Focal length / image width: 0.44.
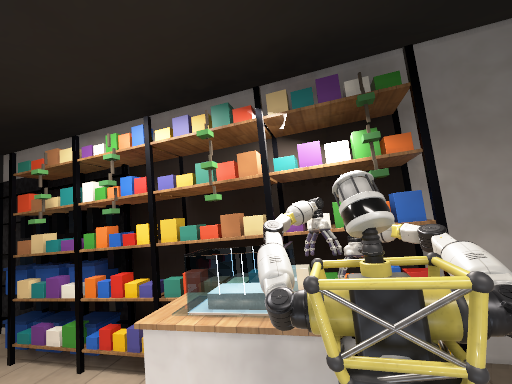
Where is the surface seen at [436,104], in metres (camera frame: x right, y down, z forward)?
(1.848, -0.896, 2.427)

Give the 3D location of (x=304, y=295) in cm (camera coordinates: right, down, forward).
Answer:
(17.8, 38.0, 87.0)

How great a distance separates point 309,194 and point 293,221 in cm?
124.2

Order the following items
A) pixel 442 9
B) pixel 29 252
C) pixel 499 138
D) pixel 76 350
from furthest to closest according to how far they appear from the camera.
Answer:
pixel 29 252 > pixel 76 350 > pixel 499 138 > pixel 442 9

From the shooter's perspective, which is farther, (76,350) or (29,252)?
(29,252)

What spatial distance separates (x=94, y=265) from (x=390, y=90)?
3.674 metres

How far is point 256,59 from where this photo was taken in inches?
98.55

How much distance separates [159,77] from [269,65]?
4.030 feet

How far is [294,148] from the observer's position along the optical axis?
275.6 cm

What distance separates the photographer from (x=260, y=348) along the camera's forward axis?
1.479 metres

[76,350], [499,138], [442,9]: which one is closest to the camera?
[442,9]

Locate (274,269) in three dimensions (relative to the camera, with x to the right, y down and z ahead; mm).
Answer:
(79, 331, 1012)

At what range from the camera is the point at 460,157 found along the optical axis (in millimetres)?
2332

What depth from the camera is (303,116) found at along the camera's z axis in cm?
229.7

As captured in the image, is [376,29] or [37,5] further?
[376,29]

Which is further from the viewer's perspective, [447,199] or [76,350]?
[76,350]

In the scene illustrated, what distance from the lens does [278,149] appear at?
2812 millimetres

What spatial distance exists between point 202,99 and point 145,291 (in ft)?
8.023

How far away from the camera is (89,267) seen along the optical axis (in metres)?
2.950

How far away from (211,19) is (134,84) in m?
1.288

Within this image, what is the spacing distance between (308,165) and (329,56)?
1.361 m

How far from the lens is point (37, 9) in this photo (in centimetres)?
171.4

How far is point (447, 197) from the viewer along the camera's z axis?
2340mm
